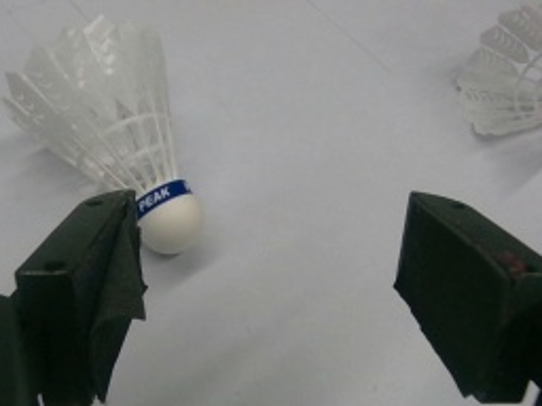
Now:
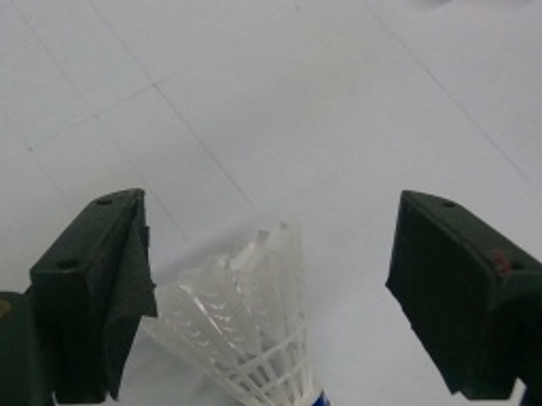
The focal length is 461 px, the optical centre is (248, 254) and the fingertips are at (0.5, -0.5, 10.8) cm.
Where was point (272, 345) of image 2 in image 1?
[129, 114]
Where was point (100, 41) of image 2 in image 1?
out of view
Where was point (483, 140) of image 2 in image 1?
[352, 43]
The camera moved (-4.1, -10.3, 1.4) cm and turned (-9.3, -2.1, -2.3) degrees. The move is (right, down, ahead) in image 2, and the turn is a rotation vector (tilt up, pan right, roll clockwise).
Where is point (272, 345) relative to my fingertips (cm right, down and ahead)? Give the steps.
Same point in image 1: (129, 114)
Lens distortion: small
With the camera's turn undone = (129, 114) rotated by (9.3, 2.1, 2.3) degrees = (147, 24)
Parallax in y = 24 - 345 = -321 px
Pixels from centre = 24 - 254 = -230 px
Depth = (focal length * move down - pixels from centre * move ahead) / parallax = (461 * (-10.3) - (-230) * 1.4) / (-321) = (-4748.3 - (-322)) / (-321) = -4426.3 / (-321) = 13.8 cm
Right of the camera = (x - centre x) * depth / focal length = (272 - 248) * 13.8 / 461 = 0.7 cm
Down from the camera = (y - centre y) * depth / focal length = (345 - 254) * 13.8 / 461 = 2.7 cm
Offset = (right, down, depth) - fingertips = (0.7, 2.7, 13.8) - (0.5, -0.5, 10.8) = (0.2, 3.2, 3.0) cm
Between the fingers? no
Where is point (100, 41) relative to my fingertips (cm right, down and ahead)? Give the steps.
Same point in image 1: out of view, so can't triangulate
Depth: about 20.9 cm
Right of the camera = (x - centre x) * depth / focal length = (100 - 248) * 20.9 / 461 = -6.7 cm
Down from the camera = (y - centre y) * depth / focal length = (41 - 254) * 20.9 / 461 = -9.7 cm
Offset = (right, down, depth) - fingertips = (-6.7, -9.7, 20.9) - (0.5, -0.5, 10.8) = (-7.2, -9.2, 10.1) cm
Between the fingers? no
